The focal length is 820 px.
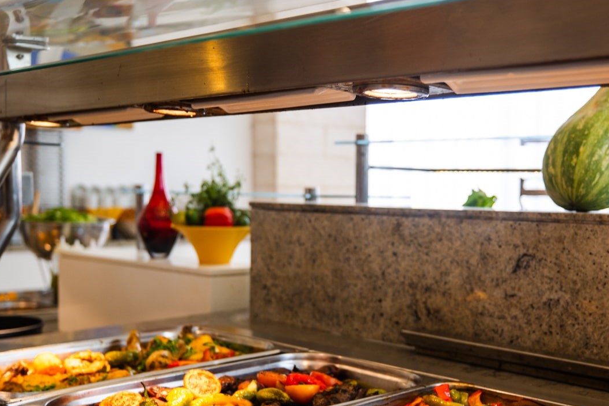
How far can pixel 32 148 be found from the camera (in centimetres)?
480

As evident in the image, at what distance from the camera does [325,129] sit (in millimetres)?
7021

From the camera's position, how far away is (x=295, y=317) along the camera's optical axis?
2.23 metres

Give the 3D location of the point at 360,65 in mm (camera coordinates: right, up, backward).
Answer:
(63, 151, -918)

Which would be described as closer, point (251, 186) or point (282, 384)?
point (282, 384)

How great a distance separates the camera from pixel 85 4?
1077 millimetres

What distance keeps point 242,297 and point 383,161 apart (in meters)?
0.69

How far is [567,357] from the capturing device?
1.58 meters

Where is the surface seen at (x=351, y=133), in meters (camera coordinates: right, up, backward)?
(0.42, 0.60, -7.15)

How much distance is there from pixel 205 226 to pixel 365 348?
871 millimetres

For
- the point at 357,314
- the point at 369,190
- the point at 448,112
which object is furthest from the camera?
the point at 448,112

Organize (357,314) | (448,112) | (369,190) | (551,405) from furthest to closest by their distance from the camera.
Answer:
(448,112) → (369,190) → (357,314) → (551,405)

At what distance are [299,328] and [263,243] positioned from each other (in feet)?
0.88

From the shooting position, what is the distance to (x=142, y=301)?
8.82 ft

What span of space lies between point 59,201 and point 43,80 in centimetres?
432

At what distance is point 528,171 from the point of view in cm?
187

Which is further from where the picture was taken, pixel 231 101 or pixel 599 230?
pixel 599 230

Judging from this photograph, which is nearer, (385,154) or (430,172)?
(430,172)

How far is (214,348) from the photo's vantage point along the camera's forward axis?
1.89 metres

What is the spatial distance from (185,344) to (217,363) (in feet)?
0.85

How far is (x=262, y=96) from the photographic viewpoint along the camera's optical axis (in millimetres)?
1128

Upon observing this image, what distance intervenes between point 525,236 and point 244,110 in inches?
27.8

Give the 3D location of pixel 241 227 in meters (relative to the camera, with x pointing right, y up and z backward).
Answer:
(-0.19, -0.08, -2.60)
